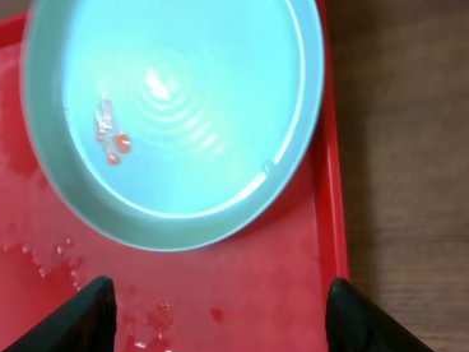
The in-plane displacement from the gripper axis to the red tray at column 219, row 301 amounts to 1mm to the left and 96mm down.
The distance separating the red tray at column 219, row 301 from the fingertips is 135mm.
